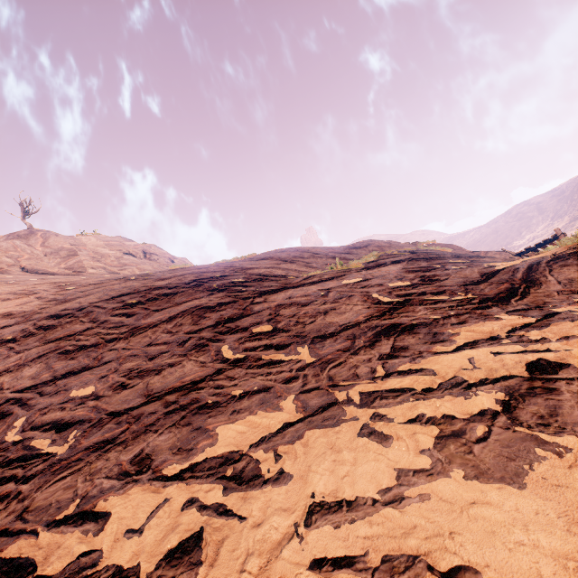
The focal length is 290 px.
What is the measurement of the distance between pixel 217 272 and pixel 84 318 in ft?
13.5

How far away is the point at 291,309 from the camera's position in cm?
591

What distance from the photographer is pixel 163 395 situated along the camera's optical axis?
3.94 m

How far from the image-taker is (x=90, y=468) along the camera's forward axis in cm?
284

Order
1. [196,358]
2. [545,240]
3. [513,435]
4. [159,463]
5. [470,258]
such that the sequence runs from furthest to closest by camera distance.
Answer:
[545,240] → [470,258] → [196,358] → [159,463] → [513,435]

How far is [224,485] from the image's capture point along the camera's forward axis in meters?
2.15

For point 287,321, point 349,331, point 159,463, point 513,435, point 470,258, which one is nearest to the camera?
point 513,435

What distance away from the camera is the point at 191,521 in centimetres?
193

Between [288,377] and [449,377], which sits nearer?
[449,377]

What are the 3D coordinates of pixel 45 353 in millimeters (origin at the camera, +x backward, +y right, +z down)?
(-6230, -5247, 1392)

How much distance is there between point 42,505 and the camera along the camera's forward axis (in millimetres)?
2514

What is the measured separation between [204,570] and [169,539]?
391 mm

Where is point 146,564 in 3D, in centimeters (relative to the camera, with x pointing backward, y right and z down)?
(-169, -83, 161)

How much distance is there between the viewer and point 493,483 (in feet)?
5.02

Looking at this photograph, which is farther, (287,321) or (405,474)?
(287,321)

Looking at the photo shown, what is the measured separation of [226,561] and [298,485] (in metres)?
0.58

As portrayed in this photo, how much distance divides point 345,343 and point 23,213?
35158 mm

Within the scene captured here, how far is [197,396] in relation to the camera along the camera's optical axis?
3.66 meters

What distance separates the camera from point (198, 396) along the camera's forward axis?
3674 mm

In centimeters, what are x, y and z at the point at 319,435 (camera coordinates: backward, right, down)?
(-236, 25, 120)

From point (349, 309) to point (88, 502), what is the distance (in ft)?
14.1

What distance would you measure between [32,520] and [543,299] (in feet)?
20.5

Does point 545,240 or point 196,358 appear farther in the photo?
point 545,240
